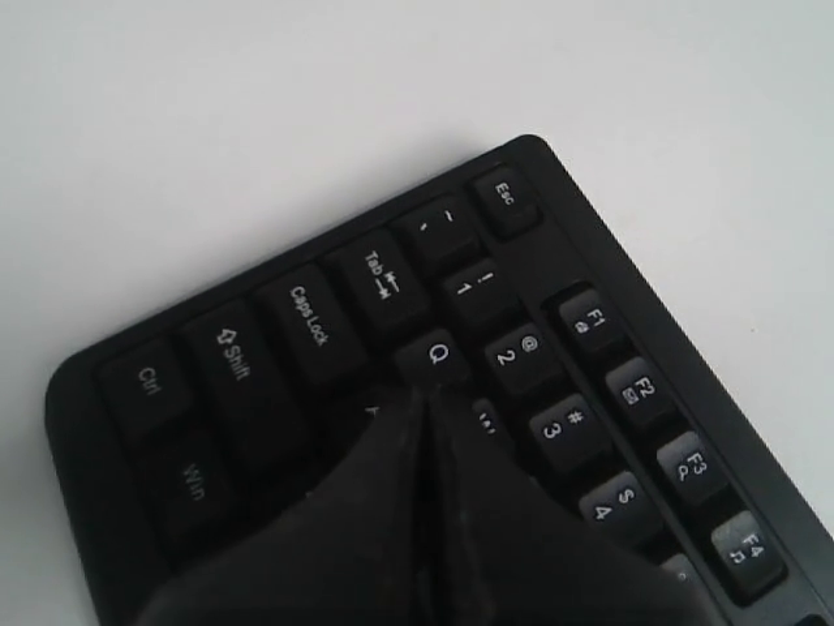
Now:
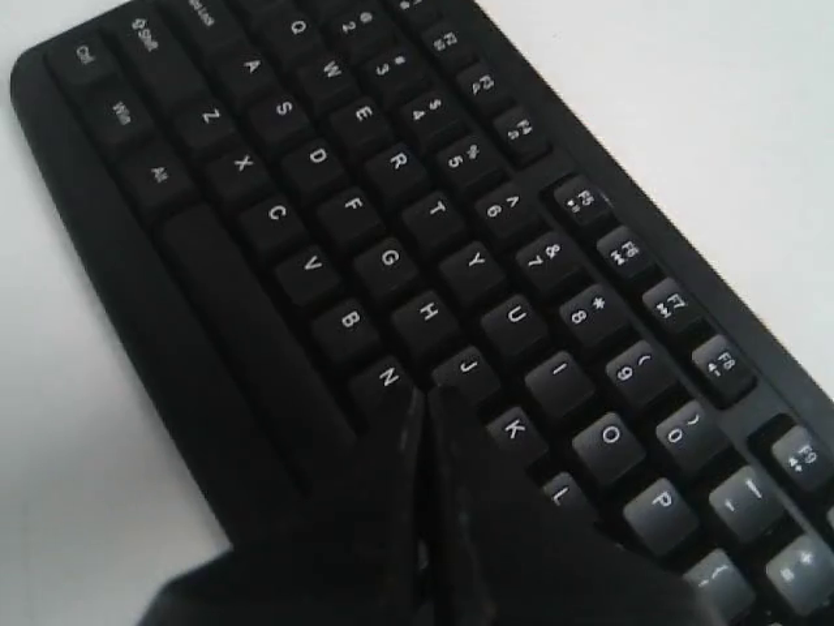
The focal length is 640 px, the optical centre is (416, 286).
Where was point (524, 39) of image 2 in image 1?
[709, 337]
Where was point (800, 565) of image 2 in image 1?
out of view
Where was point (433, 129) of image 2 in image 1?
[623, 541]
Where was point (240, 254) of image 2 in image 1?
out of view
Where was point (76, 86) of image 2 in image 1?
[135, 432]
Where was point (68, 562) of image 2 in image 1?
out of view
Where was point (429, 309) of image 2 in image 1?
out of view
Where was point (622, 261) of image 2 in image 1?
out of view
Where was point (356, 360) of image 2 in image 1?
out of view
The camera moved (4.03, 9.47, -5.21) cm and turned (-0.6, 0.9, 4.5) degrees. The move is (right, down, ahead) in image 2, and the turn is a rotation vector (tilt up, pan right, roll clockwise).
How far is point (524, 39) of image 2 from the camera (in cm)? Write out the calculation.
In image 1: (709, 337)
Lens distortion: small
Corrected for the turn = (709, 337) rotated by (0.6, -0.9, -4.5) degrees = (700, 307)
Shift in y = 307 - 39 = 268 px
Pixels from centre = 307 - 286 = 21 px
Depth = (focal length * move down - pixels from centre * move ahead) / shift = (640 * 9.47 - 21 * (-5.21)) / 268 = (6060.8 - (-109.41)) / 268 = 6170.21 / 268 = 23.0 cm
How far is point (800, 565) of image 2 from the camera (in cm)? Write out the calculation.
In image 1: out of view, so can't triangulate
Depth ~ 15.0 cm
